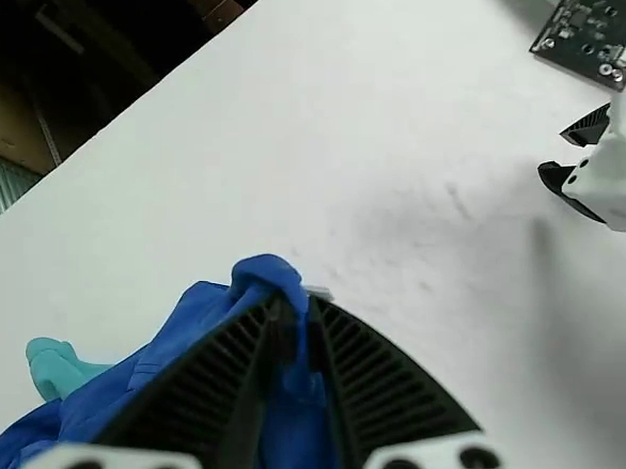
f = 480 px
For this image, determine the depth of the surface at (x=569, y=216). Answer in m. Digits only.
0.323
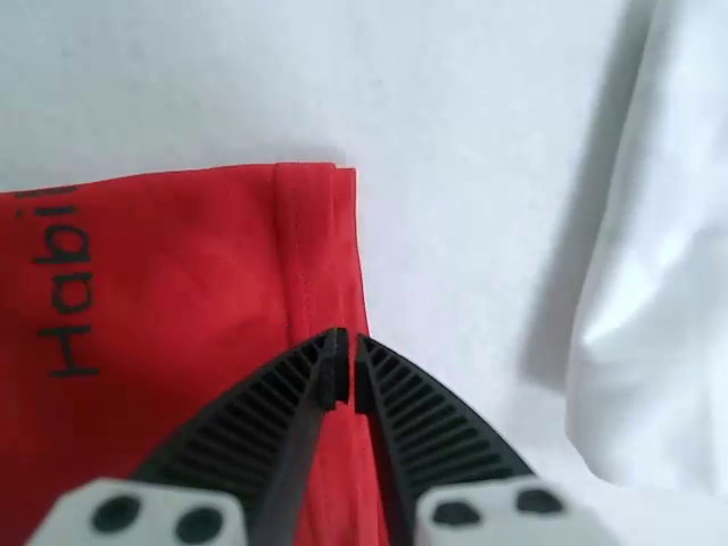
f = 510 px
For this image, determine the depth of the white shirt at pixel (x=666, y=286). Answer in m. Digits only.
0.160
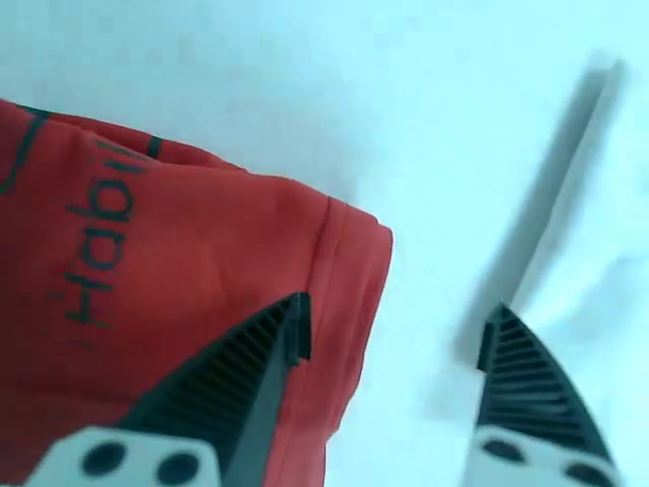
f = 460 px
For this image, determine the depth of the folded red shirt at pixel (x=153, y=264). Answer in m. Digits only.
0.128
